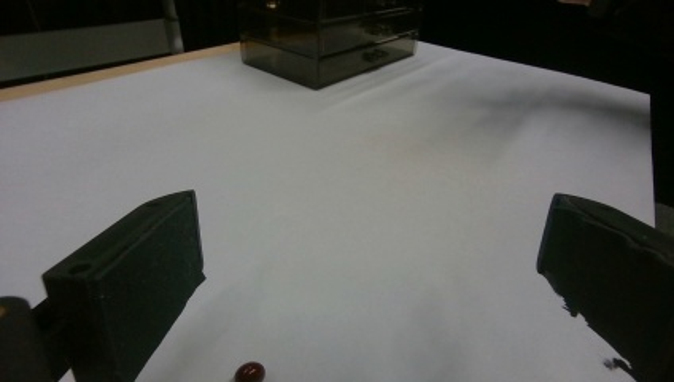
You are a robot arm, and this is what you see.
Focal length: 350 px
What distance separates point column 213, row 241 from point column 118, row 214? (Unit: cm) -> approximately 6.6 cm
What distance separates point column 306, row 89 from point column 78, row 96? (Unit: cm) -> approximately 22.8 cm
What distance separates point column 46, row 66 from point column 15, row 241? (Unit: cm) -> approximately 145.7 cm
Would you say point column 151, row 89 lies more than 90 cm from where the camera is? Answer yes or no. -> no
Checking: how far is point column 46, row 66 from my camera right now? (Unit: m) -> approximately 1.243 m
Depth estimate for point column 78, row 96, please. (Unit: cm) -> approximately 34.0 cm
